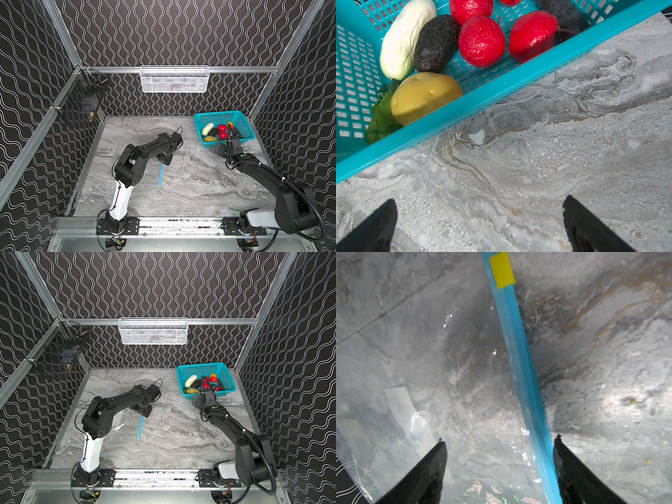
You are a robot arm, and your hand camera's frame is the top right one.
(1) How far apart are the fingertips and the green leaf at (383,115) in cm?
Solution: About 17.3 cm.
